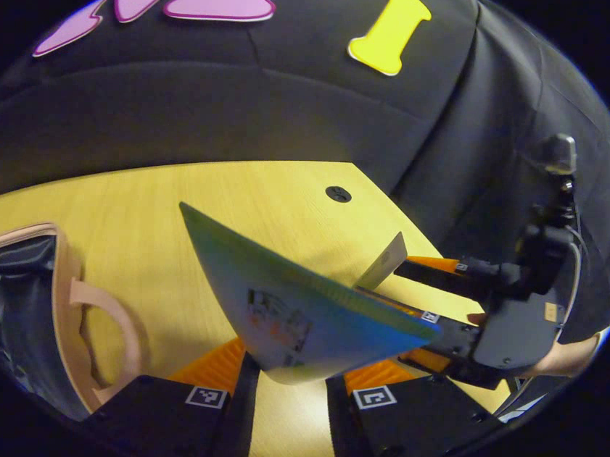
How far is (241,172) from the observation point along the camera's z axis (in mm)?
416

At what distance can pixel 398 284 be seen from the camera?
0.334m

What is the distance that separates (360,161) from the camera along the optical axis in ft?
1.865

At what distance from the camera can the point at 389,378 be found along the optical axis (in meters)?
0.076

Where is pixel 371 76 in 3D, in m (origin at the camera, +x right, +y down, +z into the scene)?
(0.141, -0.348, 0.360)

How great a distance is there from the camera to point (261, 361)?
8.9 centimetres

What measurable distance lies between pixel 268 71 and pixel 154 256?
1.148 feet

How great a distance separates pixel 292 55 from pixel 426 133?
1.631ft

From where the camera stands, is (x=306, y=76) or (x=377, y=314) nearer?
(x=377, y=314)

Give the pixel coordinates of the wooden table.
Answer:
(155, 216)

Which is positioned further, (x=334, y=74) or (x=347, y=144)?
(x=347, y=144)

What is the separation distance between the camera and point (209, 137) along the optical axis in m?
0.346

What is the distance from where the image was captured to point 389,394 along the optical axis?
6.1cm

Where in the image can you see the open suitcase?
(19, 292)

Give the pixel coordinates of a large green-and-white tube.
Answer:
[293, 303]

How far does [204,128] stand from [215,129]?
0.058 ft

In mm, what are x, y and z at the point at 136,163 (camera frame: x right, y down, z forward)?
(-293, -132, 314)

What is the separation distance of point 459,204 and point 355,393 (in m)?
0.741

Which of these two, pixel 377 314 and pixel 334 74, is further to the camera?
pixel 334 74

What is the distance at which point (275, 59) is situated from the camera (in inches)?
10.45
